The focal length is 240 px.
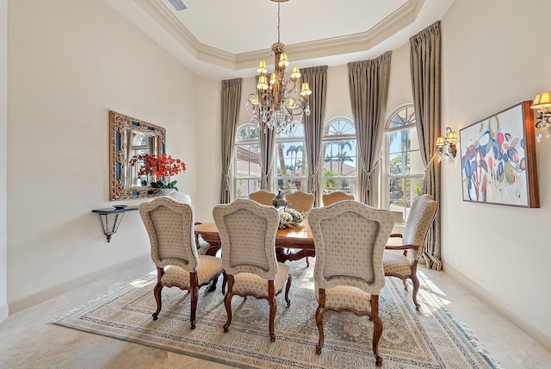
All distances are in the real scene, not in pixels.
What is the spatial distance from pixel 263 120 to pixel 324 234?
2.08 m

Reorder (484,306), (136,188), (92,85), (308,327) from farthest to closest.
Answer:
(136,188), (92,85), (484,306), (308,327)

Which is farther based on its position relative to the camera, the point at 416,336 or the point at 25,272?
the point at 25,272

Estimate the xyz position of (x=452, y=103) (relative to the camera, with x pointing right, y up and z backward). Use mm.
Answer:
(2453, 1116, -3369)

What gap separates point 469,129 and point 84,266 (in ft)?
16.5

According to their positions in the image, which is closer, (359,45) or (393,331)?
(393,331)

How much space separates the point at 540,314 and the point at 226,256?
2.62 metres

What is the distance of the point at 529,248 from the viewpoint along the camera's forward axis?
211cm

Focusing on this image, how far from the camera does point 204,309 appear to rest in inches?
96.4

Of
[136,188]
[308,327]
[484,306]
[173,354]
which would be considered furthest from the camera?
[136,188]

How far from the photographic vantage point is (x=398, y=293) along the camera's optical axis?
2.82 m

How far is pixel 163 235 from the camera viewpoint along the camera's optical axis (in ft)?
7.15

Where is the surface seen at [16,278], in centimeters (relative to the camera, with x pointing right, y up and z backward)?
(-259, -93, -243)

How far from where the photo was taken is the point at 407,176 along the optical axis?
4.36 metres

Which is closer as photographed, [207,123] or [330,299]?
[330,299]

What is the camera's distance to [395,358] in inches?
70.3

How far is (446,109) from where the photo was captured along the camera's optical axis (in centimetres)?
354

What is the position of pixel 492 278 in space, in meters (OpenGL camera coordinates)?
(2.31, -1.00, -2.59)

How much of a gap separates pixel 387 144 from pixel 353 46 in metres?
1.94

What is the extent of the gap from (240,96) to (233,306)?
174 inches

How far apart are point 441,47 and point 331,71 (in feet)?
6.33

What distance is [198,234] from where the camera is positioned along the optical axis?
8.73 feet

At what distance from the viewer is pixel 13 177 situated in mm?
2387
